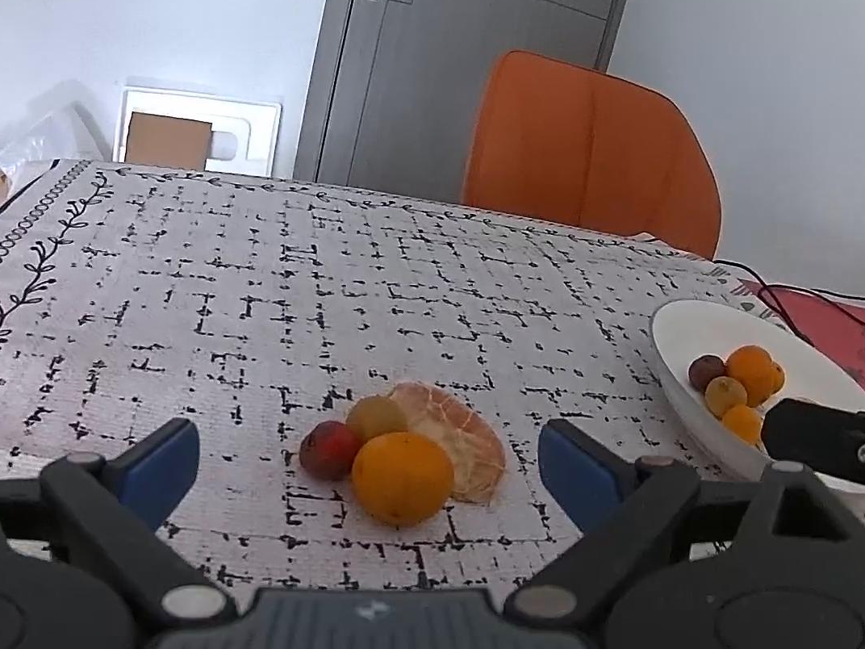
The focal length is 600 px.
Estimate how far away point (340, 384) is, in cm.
28.8
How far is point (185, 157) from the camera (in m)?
1.623
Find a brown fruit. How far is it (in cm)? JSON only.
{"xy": [706, 370], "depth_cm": 34.2}
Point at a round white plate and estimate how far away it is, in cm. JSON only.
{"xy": [688, 329], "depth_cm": 37.5}
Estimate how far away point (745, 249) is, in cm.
111.6
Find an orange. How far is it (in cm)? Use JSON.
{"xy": [401, 475], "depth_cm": 21.3}
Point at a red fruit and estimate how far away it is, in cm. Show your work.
Pixel: (329, 450)
Opposite edges: (316, 476), (343, 423)
Span in the image = √((343 - 316)² + (476 - 423)²) = 59 px
True span ≈ 2.4 cm
Distance = focal length · true span / span in the image = 600 · 2.4 / 59 = 24.4 cm
